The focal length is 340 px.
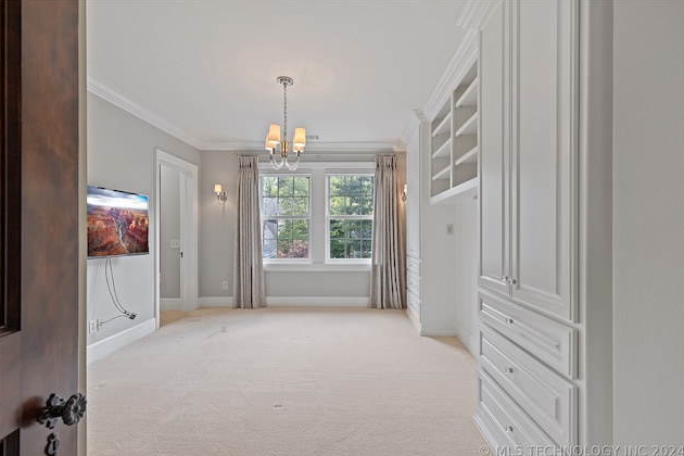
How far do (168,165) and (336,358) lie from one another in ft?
10.8

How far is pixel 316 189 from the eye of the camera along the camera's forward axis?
17.8 feet

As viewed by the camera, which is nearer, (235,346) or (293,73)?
(293,73)

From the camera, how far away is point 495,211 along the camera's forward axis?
1.80 metres

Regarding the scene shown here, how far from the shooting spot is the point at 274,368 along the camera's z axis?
2.94 metres

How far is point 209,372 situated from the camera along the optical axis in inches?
113

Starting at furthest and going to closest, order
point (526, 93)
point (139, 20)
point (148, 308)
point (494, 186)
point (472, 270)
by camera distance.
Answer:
point (148, 308)
point (472, 270)
point (139, 20)
point (494, 186)
point (526, 93)

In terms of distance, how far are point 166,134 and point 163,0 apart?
2.61 m

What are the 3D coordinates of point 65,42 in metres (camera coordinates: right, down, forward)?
(-0.52, -0.35, 0.65)

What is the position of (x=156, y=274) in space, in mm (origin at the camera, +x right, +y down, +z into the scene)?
(-2263, 564, 4161)

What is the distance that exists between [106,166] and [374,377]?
3.18 meters

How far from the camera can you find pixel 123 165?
11.7 feet

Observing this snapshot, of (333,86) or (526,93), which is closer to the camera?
(526,93)

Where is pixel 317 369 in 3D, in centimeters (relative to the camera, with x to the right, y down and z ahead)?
(-21, 121, 291)

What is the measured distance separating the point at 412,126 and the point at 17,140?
416 centimetres

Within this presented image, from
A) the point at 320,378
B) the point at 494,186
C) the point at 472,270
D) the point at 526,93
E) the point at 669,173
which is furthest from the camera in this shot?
the point at 472,270

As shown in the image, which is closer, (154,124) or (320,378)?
(320,378)

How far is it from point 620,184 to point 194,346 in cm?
371

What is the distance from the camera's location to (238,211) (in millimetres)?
5246

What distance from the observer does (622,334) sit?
2.84 feet

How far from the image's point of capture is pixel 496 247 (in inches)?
70.6

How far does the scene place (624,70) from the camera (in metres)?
0.87

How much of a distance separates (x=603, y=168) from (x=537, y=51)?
606mm
